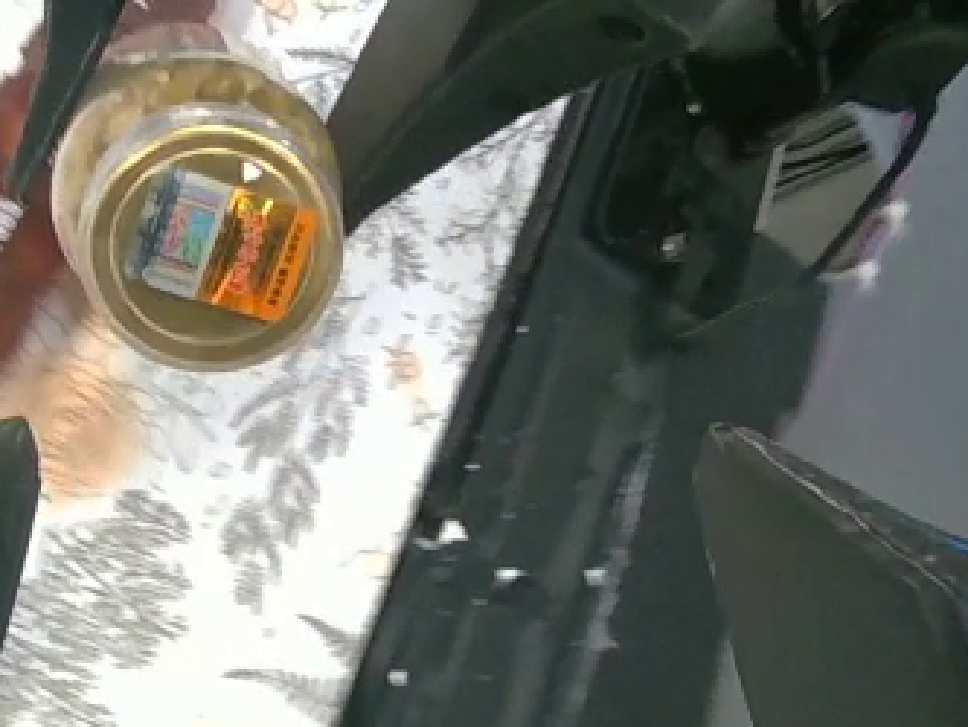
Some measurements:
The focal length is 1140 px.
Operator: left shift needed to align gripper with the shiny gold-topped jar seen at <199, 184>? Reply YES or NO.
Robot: YES
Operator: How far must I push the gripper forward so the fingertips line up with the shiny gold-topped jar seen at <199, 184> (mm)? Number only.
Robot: 38
